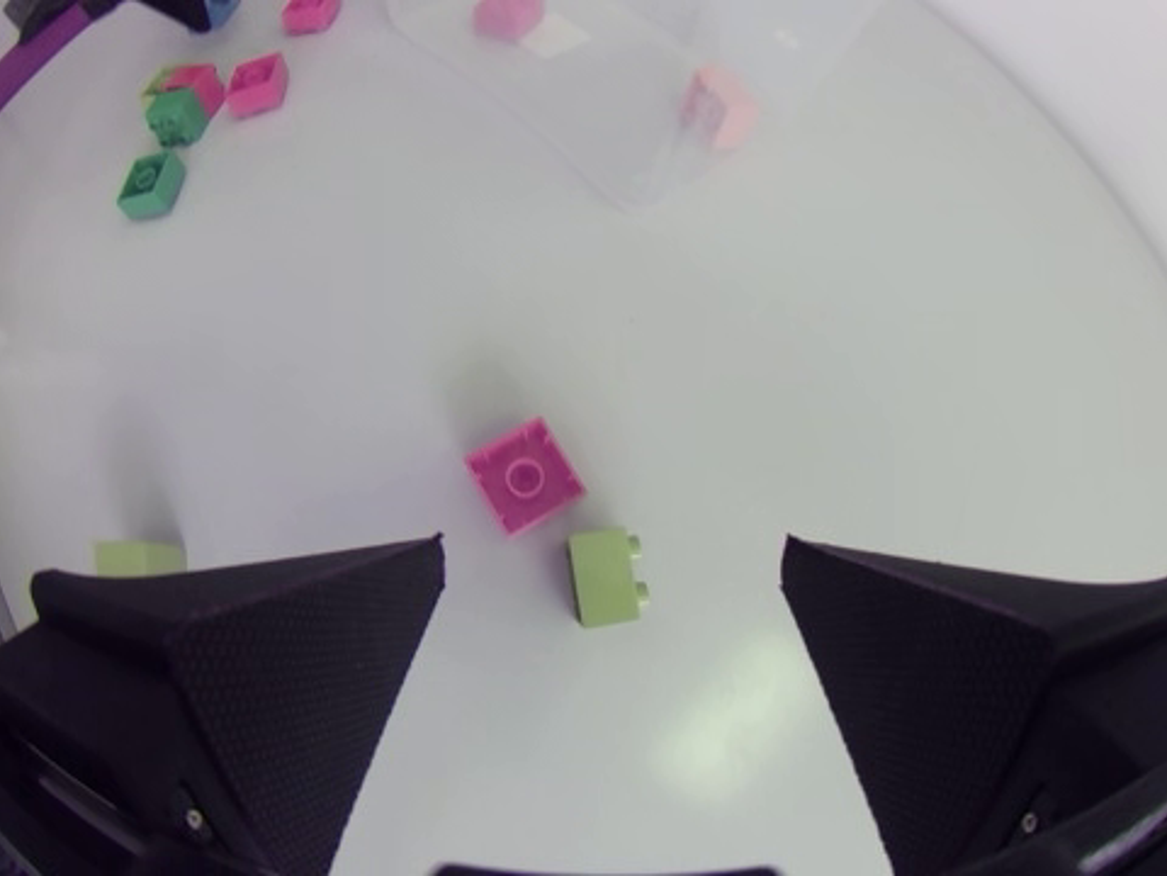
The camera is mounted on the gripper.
Input: Actual length of the lime-green plastic duplo brick at <611, 594>, please. Use cm.
Output: roughly 2.9 cm
Input: What's the camera's distance to the pink brick at <521, 470>? Use cm.
Output: roughly 18.9 cm
Input: How much is the width of the lime-green plastic duplo brick at <611, 594>? Use cm.
Output: roughly 1.9 cm
Input: Can you tell whether the pink brick at <521, 470> is broader than 2 cm? Reply YES or NO.
Output: YES
